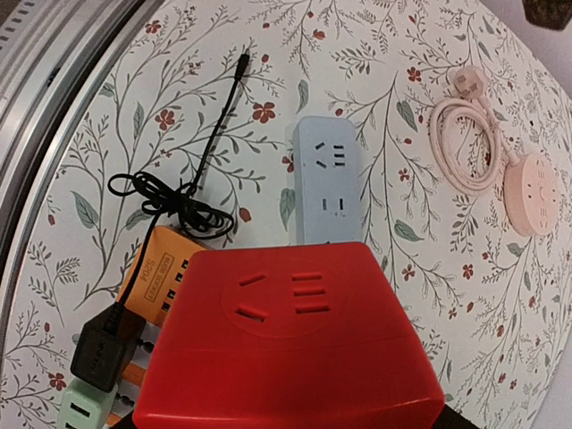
**Question:** Tell me how far it is between point (348, 311) and the red plastic cube socket at (295, 340). Use a full sentence.
**Answer:** The actual distance between point (348, 311) and the red plastic cube socket at (295, 340) is close to 0.015 meters.

**Question:** How far from point (434, 222) is point (263, 297)? Tell me briefly.
**Answer:** Straight-line distance, point (263, 297) to point (434, 222): 0.241 meters.

**Question:** the depth at point (391, 156)? Tell me briefly.
**Answer:** Point (391, 156) is at a depth of 0.256 meters.

**Question:** What is the direct line distance between point (320, 138) and point (391, 156)? Tell me briefly.
**Answer:** The distance of point (320, 138) from point (391, 156) is about 0.082 meters.

**Question:** Taking point (263, 297) as the closer one, how much farther is point (434, 222)? Use a full sentence.
**Answer:** Taking point (263, 297) as the reference, point (434, 222) is farther away by 0.193 meters.

